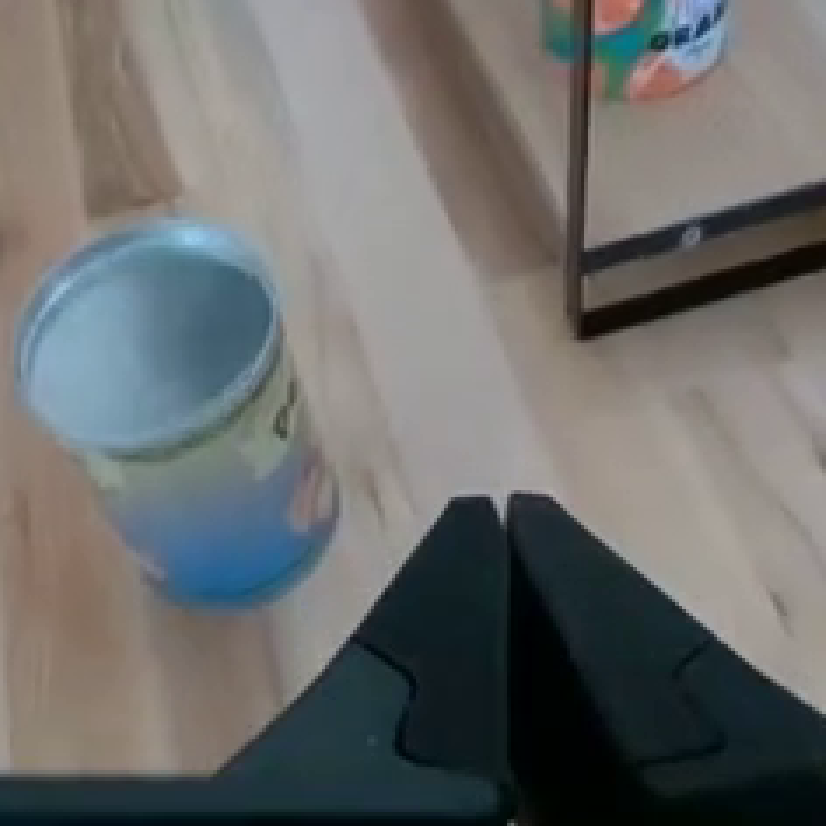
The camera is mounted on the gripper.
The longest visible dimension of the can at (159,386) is 4.4 in.
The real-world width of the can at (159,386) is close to 2.3 in.
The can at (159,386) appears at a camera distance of 10.8 in.
